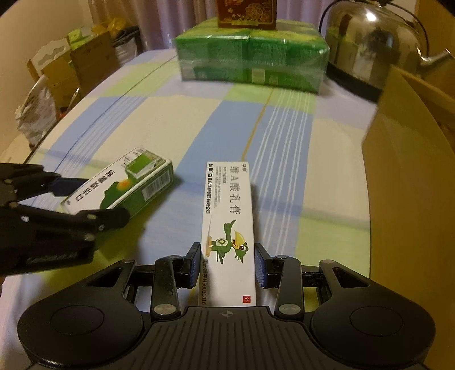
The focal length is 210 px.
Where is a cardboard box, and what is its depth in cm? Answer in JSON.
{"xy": [226, 278], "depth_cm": 11.8}
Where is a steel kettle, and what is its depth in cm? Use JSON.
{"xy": [367, 46], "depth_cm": 24.8}
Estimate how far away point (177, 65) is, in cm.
41.2
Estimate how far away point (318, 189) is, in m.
0.209
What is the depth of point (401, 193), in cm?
12.4
